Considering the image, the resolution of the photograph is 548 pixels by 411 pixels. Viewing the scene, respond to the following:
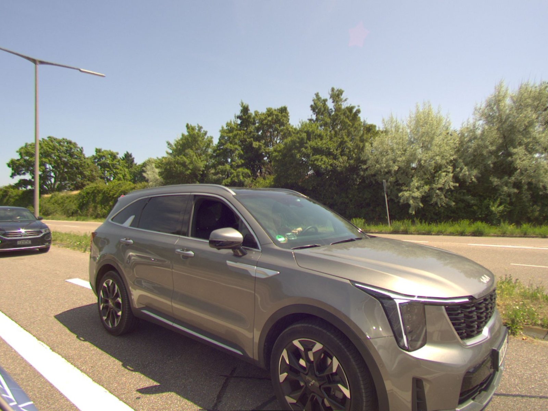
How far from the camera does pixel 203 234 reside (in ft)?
11.5

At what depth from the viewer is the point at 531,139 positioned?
20.5 meters

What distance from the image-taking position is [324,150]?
77.2 ft

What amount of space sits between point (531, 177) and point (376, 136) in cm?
971

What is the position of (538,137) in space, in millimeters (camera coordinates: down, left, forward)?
(-3936, -15801, 20673)

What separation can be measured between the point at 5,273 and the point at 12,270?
546 millimetres

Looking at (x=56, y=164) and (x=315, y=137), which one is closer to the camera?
(x=315, y=137)

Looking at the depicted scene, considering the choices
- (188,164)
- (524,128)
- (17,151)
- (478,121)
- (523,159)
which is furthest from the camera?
(17,151)

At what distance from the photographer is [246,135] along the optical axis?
1263 inches

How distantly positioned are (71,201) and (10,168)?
18.1m

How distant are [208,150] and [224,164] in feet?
9.97

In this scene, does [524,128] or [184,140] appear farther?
[184,140]

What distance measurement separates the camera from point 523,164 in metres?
19.8

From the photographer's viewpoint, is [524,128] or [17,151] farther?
[17,151]

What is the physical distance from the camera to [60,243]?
533 inches

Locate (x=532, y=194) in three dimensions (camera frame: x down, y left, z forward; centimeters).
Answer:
(-68, -1608, 2151)

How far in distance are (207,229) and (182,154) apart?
2755 cm

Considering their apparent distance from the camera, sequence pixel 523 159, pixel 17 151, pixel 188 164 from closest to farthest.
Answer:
pixel 523 159
pixel 188 164
pixel 17 151

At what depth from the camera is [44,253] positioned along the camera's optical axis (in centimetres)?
1118

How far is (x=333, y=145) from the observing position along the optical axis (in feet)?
79.0

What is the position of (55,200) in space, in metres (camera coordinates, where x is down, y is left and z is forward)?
(-0.80, 33.38, 51.71)

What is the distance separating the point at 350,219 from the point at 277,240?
82 centimetres

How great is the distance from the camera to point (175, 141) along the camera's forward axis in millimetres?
34642
